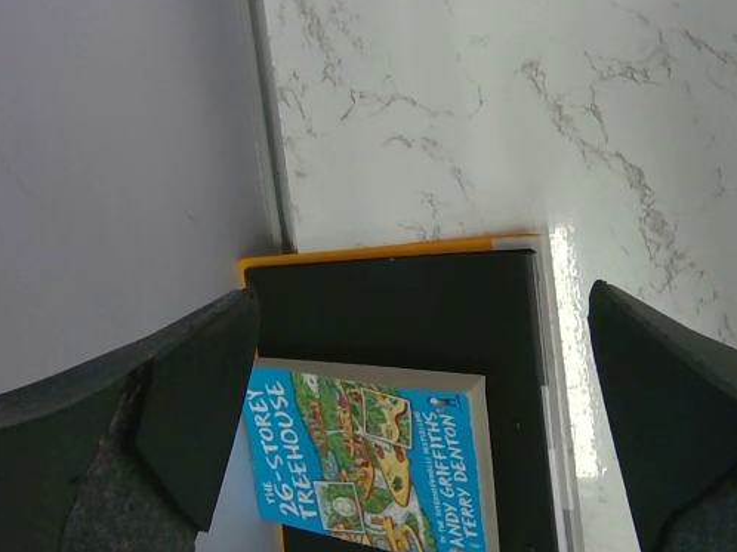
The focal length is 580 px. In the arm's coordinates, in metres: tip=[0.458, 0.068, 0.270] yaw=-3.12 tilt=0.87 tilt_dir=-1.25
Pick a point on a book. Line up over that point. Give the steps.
Book: pixel (370, 458)
Going straight down, the gripper lands at: (552, 229)
Gap right in the image ~ -0.122 m
Gap up in the image ~ -0.161 m
Image right, in the arm's axes = (cos(yaw), sin(yaw)) = (cos(-3.12), sin(-3.12)) = (-1.000, -0.022)
Image up, in the arm's axes = (-sin(yaw), cos(yaw)) = (0.022, -1.000)
Move = gap right * image right + gap up * image up = -0.122 * (-1.000, -0.022) + (-0.161) * (0.022, -1.000) = (0.118, 0.164) m
New position = tip + move = (0.458, 0.068) + (0.118, 0.164) = (0.576, 0.232) m
Length of the move = sqrt(0.118**2 + 0.164**2) = 0.202 m
Lined up already (within 0.02 m)? 0.202 >= 0.02, so no
